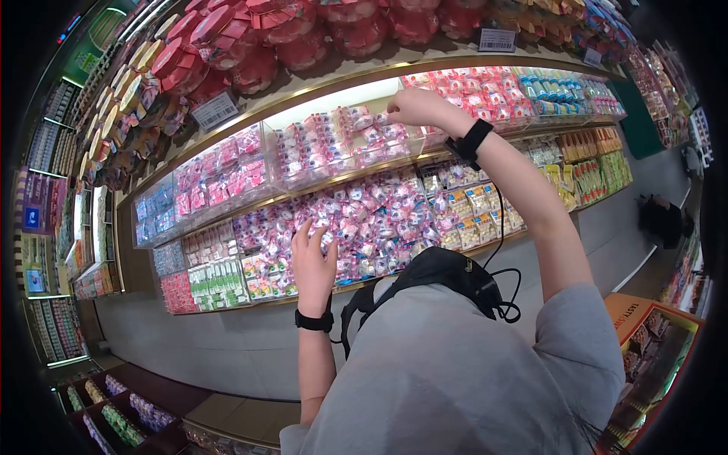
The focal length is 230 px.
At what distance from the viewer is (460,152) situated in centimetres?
27.7

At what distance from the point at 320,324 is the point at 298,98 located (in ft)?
1.236

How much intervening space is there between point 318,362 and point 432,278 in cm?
23.6

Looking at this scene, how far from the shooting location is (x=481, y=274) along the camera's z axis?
40.0cm

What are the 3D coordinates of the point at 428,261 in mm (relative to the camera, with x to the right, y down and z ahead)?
(120, 76, 421)

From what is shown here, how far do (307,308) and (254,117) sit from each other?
0.342 metres

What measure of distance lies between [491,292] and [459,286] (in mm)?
73

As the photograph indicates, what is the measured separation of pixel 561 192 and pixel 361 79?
75.2 cm

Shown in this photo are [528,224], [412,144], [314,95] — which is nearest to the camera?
[528,224]

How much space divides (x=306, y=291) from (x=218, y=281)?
590mm

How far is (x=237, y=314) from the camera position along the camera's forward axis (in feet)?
4.522

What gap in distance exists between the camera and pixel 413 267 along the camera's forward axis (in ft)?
1.424

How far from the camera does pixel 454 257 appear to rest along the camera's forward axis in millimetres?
417

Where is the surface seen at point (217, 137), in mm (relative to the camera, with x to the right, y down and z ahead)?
(-287, -163, 369)

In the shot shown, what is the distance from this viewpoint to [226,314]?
139.4cm

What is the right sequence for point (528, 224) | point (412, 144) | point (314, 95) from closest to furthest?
1. point (528, 224)
2. point (314, 95)
3. point (412, 144)

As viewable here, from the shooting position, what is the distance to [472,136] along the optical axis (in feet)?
0.830

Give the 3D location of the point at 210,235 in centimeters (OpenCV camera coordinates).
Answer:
(-58.5, 5.3, 75.0)

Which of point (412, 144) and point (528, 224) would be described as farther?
point (412, 144)

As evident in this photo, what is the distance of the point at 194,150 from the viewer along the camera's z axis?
0.370 meters

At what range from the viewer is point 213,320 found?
1.425 metres
